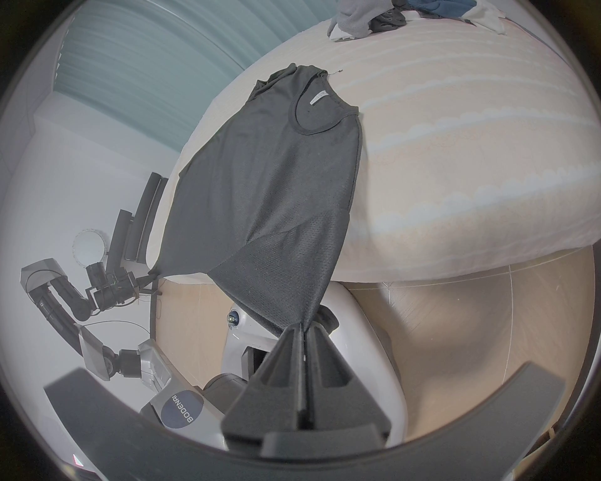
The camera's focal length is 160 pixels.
Operator: the depth at pixel (240, 286)? Measure in centimetres. Return JSON.
Robot: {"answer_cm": 14}
Operator: Is the gap between the camera and pixel (243, 282) smaller than 28 cm? Return JSON.
Robot: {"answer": true}
Operator: the depth at pixel (369, 129)? Measure in centimetres. Return JSON.
Robot: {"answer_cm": 14}
